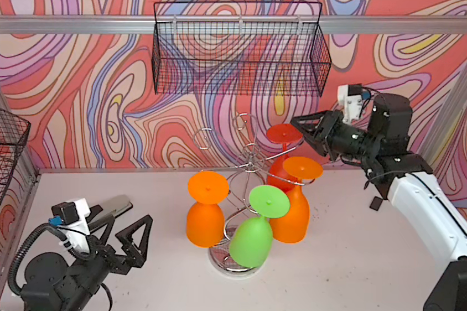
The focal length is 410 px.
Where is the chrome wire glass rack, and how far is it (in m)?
(239, 134), 1.199 m
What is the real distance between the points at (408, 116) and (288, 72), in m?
0.453
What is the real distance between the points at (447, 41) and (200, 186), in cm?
74.0
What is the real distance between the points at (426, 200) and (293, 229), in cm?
28.9
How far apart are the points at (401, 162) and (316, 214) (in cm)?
47.3
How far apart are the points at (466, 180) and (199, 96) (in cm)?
74.1
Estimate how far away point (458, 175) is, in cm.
110.3
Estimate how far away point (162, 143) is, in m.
1.211
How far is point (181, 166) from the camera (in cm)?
127.9
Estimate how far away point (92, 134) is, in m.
1.178
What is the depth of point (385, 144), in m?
0.693
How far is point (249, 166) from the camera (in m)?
0.802
